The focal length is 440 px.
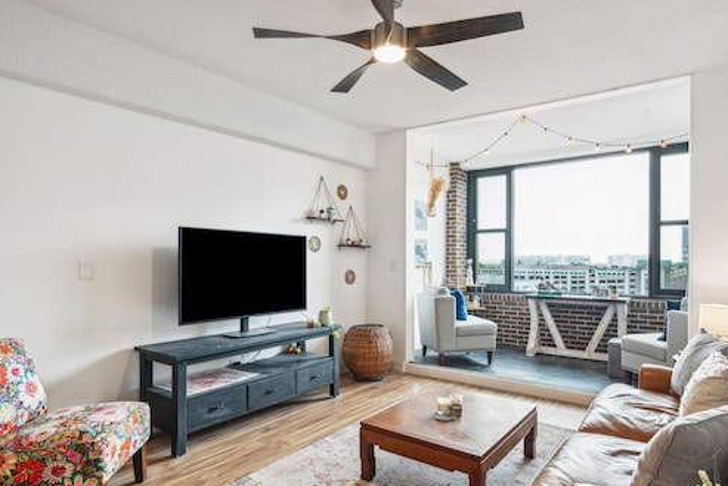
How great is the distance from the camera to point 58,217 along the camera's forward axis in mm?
2999

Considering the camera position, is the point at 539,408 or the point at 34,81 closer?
the point at 34,81

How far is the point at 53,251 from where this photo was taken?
9.76 ft

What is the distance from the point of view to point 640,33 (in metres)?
2.67

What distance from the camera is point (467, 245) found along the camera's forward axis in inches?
264

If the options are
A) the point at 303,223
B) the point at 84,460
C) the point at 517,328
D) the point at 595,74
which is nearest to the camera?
the point at 84,460

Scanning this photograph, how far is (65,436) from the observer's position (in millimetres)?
2146

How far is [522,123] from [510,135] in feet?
1.48

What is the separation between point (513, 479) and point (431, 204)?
153 inches

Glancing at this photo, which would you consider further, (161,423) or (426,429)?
(161,423)

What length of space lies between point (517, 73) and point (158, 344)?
11.0 feet

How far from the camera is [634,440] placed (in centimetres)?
204

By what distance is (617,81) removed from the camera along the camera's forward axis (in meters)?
3.41

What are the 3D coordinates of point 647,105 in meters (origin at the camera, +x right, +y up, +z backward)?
(2.70, 1.31, -4.01)

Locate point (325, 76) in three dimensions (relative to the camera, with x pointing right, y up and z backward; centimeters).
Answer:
(-29, 132, -358)

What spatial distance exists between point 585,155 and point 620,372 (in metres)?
2.78

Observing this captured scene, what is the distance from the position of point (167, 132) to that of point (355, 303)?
2594 millimetres

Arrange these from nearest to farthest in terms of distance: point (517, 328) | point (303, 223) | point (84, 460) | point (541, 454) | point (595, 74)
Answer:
point (84, 460) → point (541, 454) → point (595, 74) → point (303, 223) → point (517, 328)

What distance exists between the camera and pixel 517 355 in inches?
216

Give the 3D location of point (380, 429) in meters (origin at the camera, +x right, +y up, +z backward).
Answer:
(0.10, -1.02, -2.42)

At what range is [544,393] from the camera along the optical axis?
391 cm

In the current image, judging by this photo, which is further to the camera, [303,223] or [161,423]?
[303,223]

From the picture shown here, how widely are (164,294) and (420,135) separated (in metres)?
3.23
